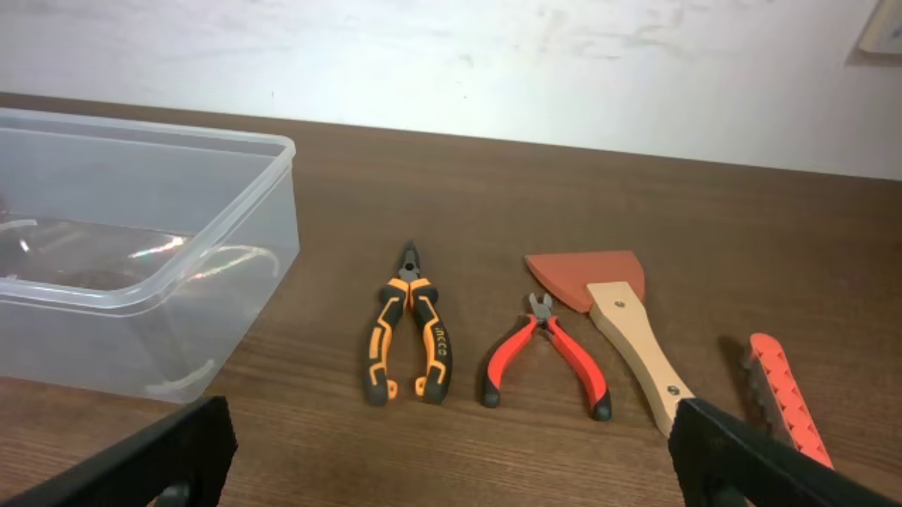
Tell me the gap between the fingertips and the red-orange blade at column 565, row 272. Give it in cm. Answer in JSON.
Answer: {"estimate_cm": 29.4}
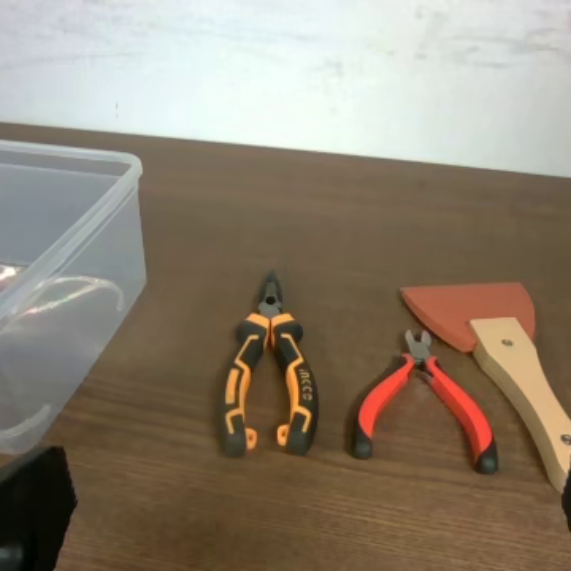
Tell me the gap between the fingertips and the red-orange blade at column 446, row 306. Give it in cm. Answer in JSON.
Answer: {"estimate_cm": 29.4}
